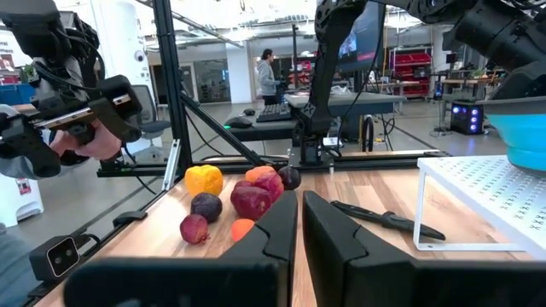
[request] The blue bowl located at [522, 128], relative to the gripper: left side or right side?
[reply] Right.
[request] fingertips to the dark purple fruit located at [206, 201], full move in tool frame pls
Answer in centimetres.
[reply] Left 13.4 centimetres, then down 20.1 centimetres, then forward 35.1 centimetres.
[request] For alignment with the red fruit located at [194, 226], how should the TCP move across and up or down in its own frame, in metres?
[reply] Left 0.138 metres, then down 0.208 metres.
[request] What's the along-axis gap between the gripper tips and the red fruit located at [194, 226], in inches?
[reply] 11.2 inches.
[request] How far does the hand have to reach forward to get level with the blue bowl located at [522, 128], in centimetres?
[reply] 16.1 centimetres.
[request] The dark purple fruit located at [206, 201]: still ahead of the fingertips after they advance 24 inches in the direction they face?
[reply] No.
